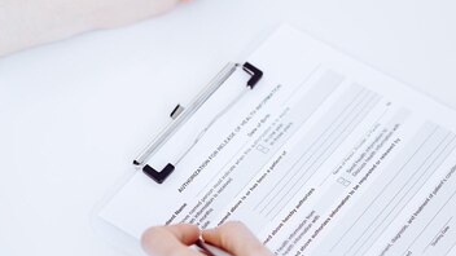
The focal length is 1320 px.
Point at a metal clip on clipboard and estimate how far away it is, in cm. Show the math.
Location: (188, 114)
Edge pixels: (143, 171), (249, 64)
Span in pixels = sqrt((249 - 143)^2 + (171 - 64)^2) = 151 px
True span ≈ 12.1 cm
Depth = focal length * true span / span in pixels = 1320 * 12.1 / 151 = 105.8 cm
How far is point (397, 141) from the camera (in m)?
1.037
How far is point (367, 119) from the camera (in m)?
1.050
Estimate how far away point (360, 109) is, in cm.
105.6
